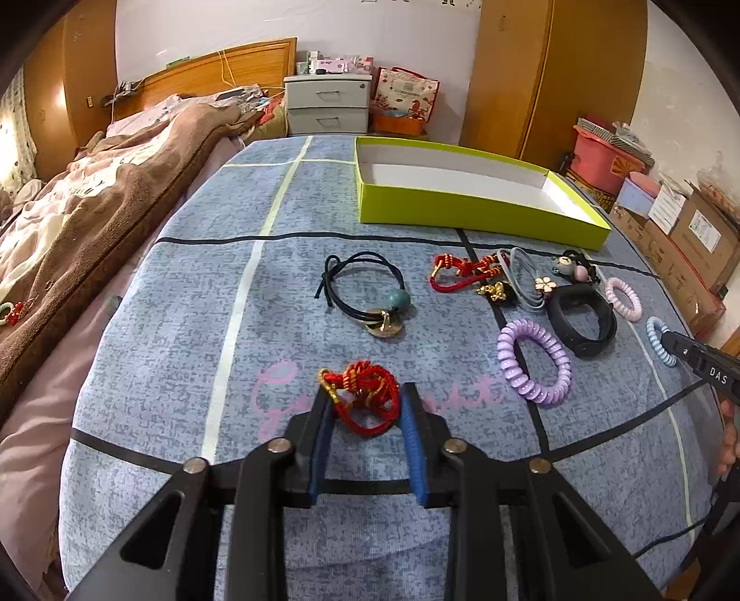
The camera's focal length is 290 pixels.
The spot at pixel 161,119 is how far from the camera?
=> 92.5 centimetres
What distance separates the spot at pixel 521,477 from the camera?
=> 6.4 centimetres
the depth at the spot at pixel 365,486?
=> 9.9 centimetres
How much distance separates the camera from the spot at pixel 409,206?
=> 20.3 centimetres
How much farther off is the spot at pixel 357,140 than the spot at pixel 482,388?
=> 15.1 centimetres
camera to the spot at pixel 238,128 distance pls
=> 79.6 centimetres
